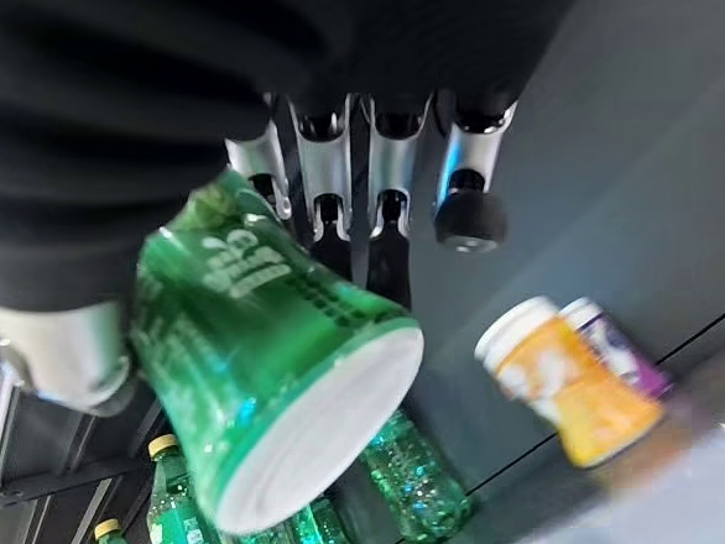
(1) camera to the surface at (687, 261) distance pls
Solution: 289 mm.
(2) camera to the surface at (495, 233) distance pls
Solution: 107 mm.
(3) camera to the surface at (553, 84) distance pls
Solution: 382 mm.
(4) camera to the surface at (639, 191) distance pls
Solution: 319 mm.
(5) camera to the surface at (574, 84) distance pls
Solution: 368 mm.
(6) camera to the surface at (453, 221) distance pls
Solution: 110 mm.
